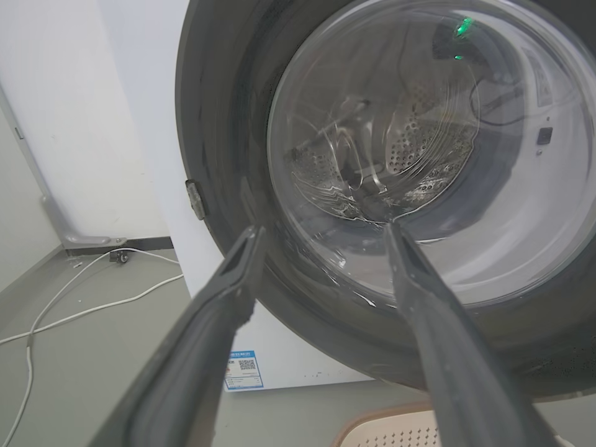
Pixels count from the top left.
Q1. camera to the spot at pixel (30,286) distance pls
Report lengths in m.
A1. Approx. 1.034 m

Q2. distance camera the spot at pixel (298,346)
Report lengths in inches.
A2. Approx. 21.1 in

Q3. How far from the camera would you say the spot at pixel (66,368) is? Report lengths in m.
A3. Approx. 0.763 m

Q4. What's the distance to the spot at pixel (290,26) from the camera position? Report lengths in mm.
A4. Approx. 295 mm

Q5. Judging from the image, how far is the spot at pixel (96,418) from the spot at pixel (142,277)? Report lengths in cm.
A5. Approx. 48.3 cm

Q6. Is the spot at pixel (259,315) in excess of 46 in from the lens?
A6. No

